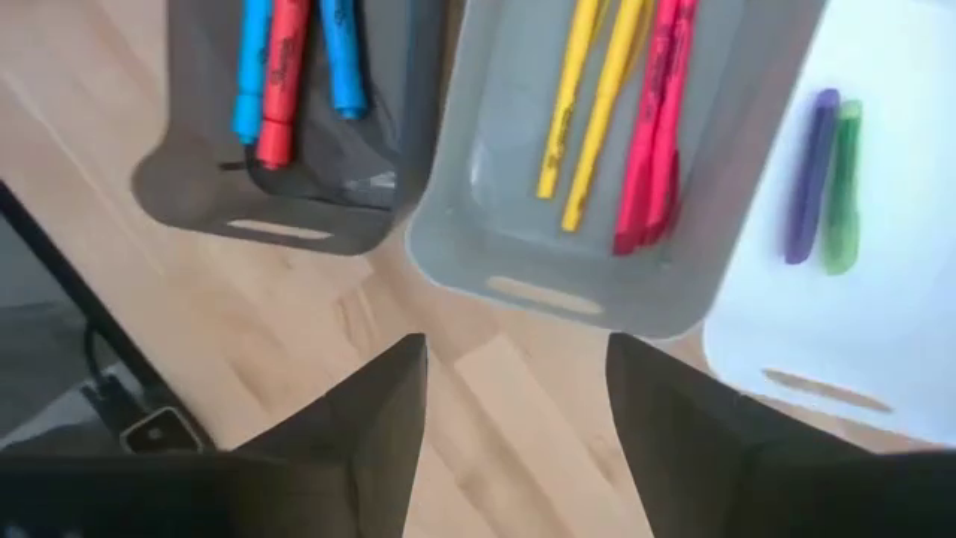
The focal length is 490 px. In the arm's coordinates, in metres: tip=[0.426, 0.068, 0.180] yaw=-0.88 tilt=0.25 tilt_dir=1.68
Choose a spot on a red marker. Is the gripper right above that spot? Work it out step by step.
Red marker: at (277, 159)
Going straight down, the gripper lands at: (557, 235)
Gap right in the picture ≈ -0.165 m
Gap up in the picture ≈ 0.044 m
Picture right, in the arm's axes = (cos(yaw), sin(yaw)) = (cos(-0.88), sin(-0.88)) = (0.637, -0.771)
Picture up, in the arm's axes = (-sin(yaw), cos(yaw)) = (0.771, 0.637)
Move = gap right · picture right + gap up · picture up = -0.165 · (0.637, -0.771) + 0.044 · (0.771, 0.637) = (-0.071, 0.155) m
New position = tip + move = (0.426, 0.068) + (-0.071, 0.155) = (0.355, 0.223) m
Length of the move = √((-0.071)² + 0.155²) = 0.170 m
Lined up (within 0.02 m)? 0.170 ≥ 0.02, so no
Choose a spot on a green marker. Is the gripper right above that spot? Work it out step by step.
Green marker: at (841, 236)
Going straight down, the gripper lands at: (557, 235)
Gap right in the picture ≈ 0.150 m
Gap up in the picture ≈ 0.004 m
Picture right, in the arm's axes = (cos(yaw), sin(yaw)) = (cos(-0.88), sin(-0.88)) = (0.637, -0.771)
Picture up, in the arm's axes = (-sin(yaw), cos(yaw)) = (0.771, 0.637)
Move = gap right · picture right + gap up · picture up = 0.150 · (0.637, -0.771) + 0.004 · (0.771, 0.637) = (0.099, -0.113) m
New position = tip + move = (0.426, 0.068) + (0.099, -0.113) = (0.525, -0.045) m
Length of the move = √(0.099² + (-0.113)²) = 0.150 m
Lined up (within 0.02 m)? 0.150 ≥ 0.02, so no
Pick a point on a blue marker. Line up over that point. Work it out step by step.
Blue marker: at (350, 103)
Going straight down, the gripper lands at: (557, 235)
Gap right in the picture ≈ -0.116 m
Gap up in the picture ≈ 0.074 m
Picture right, in the arm's axes = (cos(yaw), sin(yaw)) = (cos(-0.88), sin(-0.88)) = (0.637, -0.771)
Picture up, in the arm's axes = (-sin(yaw), cos(yaw)) = (0.771, 0.637)
Move = gap right · picture right + gap up · picture up = -0.116 · (0.637, -0.771) + 0.074 · (0.771, 0.637) = (-0.017, 0.137) m
New position = tip + move = (0.426, 0.068) + (-0.017, 0.137) = (0.409, 0.205) m
Length of the move = √((-0.017)² + 0.137²) = 0.138 m
Lined up before the move (within 0.02 m)? 0.138 ≥ 0.02, so no
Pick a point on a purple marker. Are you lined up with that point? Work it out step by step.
Purple marker: at (814, 171)
Going straight down, the gripper lands at: (557, 235)
Gap right in the picture ≈ 0.131 m
Gap up in the picture ≈ 0.039 m
Picture right, in the arm's axes = (cos(yaw), sin(yaw)) = (cos(-0.88), sin(-0.88)) = (0.637, -0.771)
Picture up, in the arm's axes = (-sin(yaw), cos(yaw)) = (0.771, 0.637)
Move = gap right · picture right + gap up · picture up = 0.131 · (0.637, -0.771) + 0.039 · (0.771, 0.637) = (0.114, -0.076) m
New position = tip + move = (0.426, 0.068) + (0.114, -0.076) = (0.540, -0.008) m
Length of the move = √(0.114² + (-0.076)²) = 0.137 m
Lined up (within 0.02 m)? 0.137 ≥ 0.02, so no
